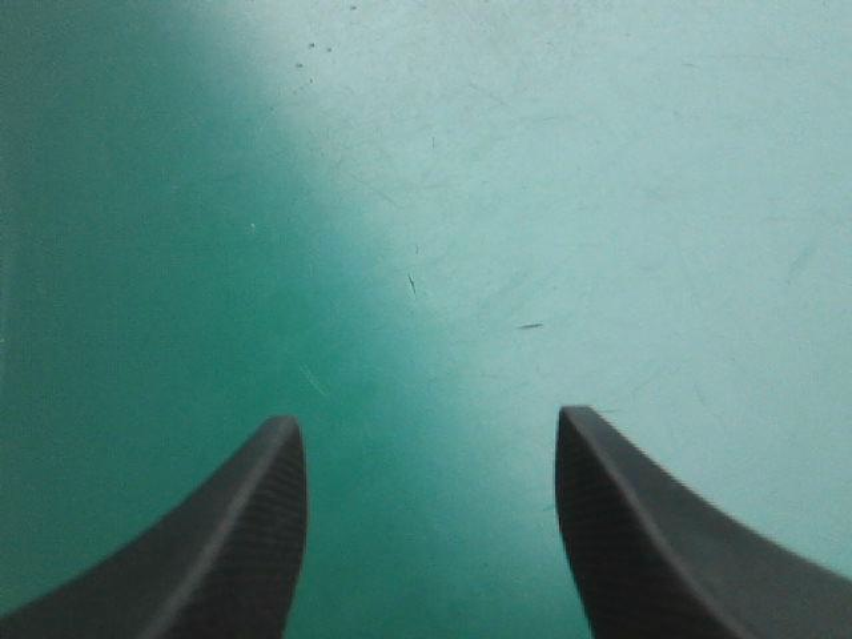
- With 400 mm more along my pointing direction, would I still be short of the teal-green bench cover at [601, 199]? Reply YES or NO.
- NO
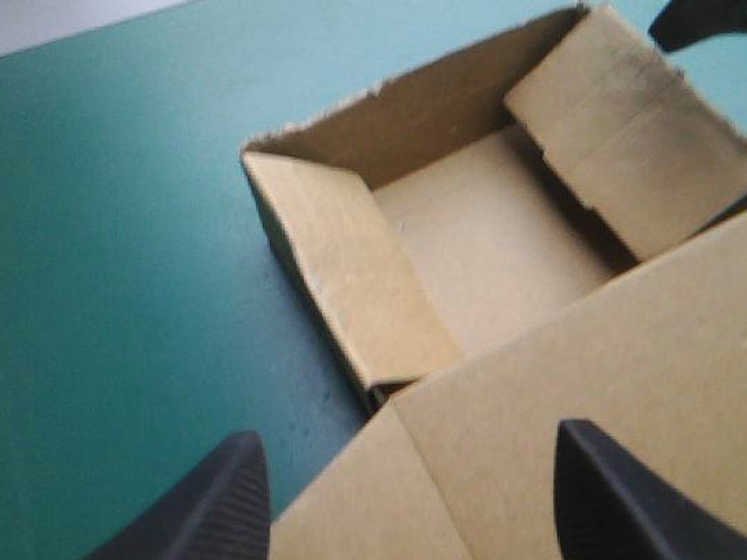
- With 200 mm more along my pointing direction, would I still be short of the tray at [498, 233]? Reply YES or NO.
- YES
